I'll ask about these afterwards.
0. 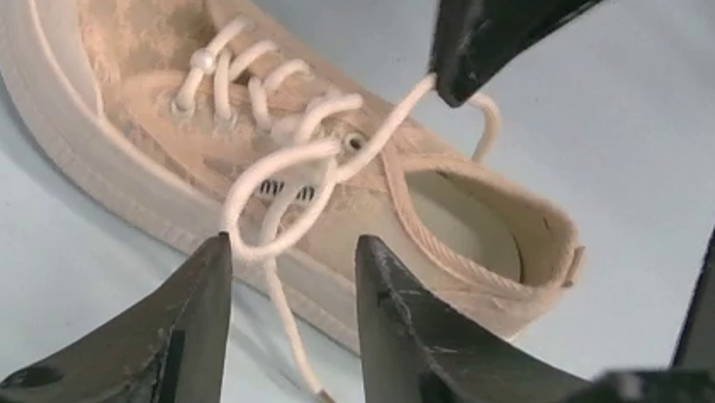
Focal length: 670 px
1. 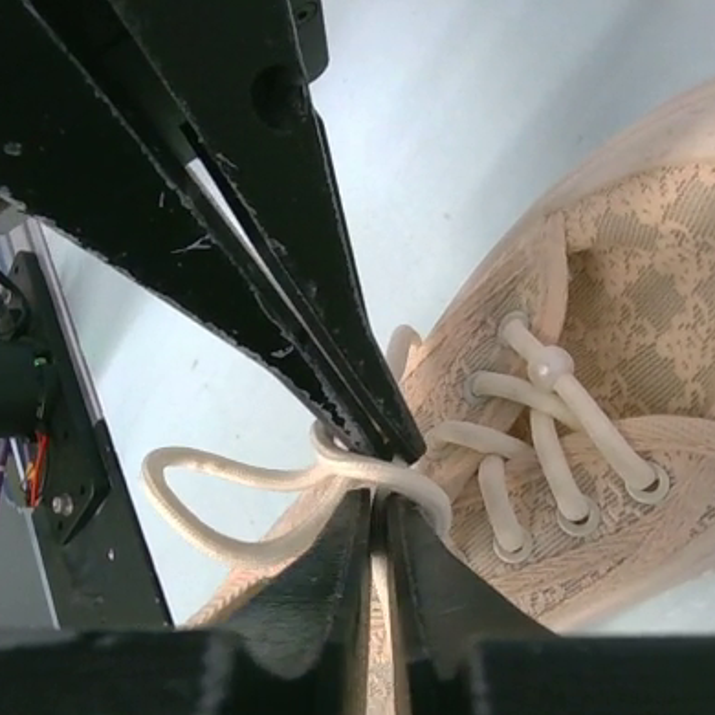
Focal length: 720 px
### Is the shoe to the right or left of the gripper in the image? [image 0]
Left

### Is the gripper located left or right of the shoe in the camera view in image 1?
Left

